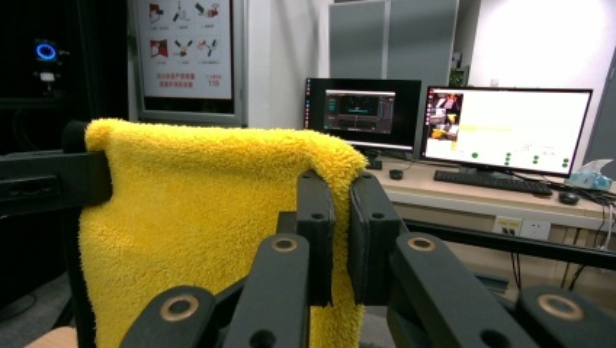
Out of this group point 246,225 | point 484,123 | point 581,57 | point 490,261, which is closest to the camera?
point 246,225

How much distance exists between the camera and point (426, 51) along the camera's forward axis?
65.06 inches

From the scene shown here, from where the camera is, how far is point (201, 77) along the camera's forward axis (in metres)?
1.447

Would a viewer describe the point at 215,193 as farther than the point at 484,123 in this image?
No

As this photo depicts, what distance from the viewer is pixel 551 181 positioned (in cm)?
131.8

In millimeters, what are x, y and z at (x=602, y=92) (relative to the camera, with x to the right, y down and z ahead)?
(2787, -774, 2968)

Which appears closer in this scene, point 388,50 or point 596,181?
point 596,181

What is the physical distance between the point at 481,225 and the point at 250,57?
1.154 meters

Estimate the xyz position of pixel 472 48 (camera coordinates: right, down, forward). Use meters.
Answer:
(1.574, -1.193, 2.984)

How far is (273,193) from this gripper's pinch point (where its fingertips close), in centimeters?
2.2

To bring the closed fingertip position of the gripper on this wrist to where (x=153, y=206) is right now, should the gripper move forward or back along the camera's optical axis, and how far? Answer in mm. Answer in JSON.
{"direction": "forward", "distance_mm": 22}

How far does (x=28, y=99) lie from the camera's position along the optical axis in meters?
1.215

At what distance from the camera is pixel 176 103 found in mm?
1526

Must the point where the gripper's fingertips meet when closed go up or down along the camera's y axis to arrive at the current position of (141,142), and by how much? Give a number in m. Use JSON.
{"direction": "up", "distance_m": 0.019}

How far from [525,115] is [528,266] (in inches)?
24.47

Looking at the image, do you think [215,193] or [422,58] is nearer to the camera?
[215,193]

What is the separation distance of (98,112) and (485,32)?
323.0 centimetres

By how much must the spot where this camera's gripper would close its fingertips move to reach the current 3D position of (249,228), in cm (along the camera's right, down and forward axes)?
(-3.2, 1.5, 1.1)

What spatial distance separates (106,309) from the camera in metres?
0.152

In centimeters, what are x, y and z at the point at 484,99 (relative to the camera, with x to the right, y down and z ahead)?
(78.1, -32.9, 138.5)

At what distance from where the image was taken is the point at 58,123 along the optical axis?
1365mm

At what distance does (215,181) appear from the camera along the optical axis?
125mm

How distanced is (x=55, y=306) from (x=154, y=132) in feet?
6.589

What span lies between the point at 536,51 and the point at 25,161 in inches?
148.60

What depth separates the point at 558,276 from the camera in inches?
44.68

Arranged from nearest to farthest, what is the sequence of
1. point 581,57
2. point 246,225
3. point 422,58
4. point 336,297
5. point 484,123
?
point 336,297 < point 246,225 < point 484,123 < point 422,58 < point 581,57

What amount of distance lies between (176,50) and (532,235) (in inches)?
65.35
